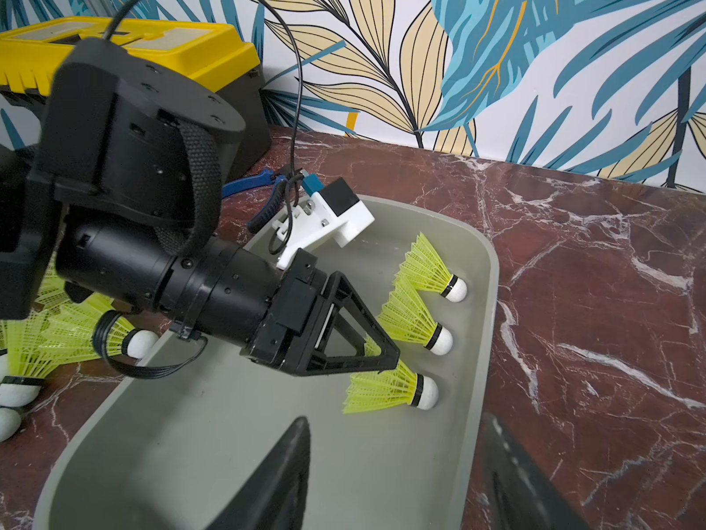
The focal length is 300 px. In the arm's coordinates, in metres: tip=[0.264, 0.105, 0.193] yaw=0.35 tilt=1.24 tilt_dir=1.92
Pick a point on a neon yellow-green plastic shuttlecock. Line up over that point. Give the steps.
Neon yellow-green plastic shuttlecock: pixel (397, 387)
Where the gripper would land: (396, 514)
Error right in the image ≈ 0.000 m
Error up in the image ≈ 0.076 m
Image right, in the arm's axes = (cos(yaw), sin(yaw)) = (cos(0.35), sin(0.35)) = (0.939, 0.343)
Image up, in the arm's axes = (-sin(yaw), cos(yaw)) = (-0.343, 0.939)
Move = error right × image right + error up × image up = 0.000 × (0.939, 0.343) + 0.076 × (-0.343, 0.939) = (-0.026, 0.071) m
Target = tip + move = (0.264, 0.105) + (-0.026, 0.071) = (0.238, 0.176) m
Distance to move = √((-0.026)² + 0.071²) = 0.076 m
Lined up before moving (within 0.02 m)? 0.076 ≥ 0.02, so no
